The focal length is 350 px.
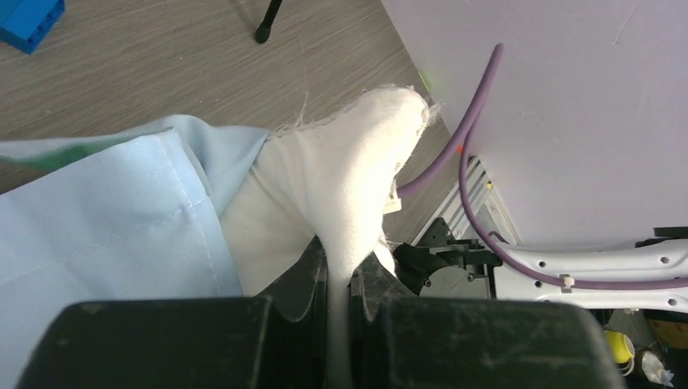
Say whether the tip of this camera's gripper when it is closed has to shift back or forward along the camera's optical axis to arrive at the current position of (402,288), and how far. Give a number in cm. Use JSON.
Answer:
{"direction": "back", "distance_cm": 6.6}

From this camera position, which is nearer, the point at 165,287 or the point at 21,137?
the point at 165,287

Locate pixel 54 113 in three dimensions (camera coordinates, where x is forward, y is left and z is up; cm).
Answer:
(35.2, 29.4, 8.4)

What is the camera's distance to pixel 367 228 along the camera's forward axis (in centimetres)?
11.4

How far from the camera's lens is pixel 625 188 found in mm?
659

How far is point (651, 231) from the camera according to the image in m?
0.68

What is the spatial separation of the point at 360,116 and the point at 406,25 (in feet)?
2.21

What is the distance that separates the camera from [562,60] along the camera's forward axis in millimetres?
597

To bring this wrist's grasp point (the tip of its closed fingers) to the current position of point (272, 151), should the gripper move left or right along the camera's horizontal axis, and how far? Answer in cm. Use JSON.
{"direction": "left", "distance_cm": 3.0}

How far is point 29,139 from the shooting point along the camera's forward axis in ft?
1.10

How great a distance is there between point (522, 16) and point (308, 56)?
373 millimetres

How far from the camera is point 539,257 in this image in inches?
12.59

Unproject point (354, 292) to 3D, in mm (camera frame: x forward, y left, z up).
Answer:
(82, -2, -22)

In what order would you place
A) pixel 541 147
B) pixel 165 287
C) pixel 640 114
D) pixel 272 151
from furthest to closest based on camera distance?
pixel 541 147 > pixel 640 114 > pixel 165 287 > pixel 272 151

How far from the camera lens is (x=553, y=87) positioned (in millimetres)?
631

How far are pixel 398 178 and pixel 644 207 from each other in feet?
1.55

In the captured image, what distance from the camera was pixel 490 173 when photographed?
32.32 inches

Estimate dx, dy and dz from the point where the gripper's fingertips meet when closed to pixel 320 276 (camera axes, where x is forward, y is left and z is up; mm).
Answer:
(-57, 4, -3)

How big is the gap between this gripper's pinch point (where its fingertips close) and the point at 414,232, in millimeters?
527

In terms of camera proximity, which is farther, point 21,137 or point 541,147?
point 541,147

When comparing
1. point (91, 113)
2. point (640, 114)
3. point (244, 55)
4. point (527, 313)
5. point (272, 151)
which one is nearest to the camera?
point (527, 313)

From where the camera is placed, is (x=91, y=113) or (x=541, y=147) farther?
(x=541, y=147)

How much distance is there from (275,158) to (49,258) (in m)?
0.18

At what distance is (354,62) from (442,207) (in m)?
0.33

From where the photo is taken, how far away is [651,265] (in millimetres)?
295

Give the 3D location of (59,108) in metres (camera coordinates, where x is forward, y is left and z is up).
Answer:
(0.355, 0.291, 0.091)

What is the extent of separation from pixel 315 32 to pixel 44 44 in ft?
1.17
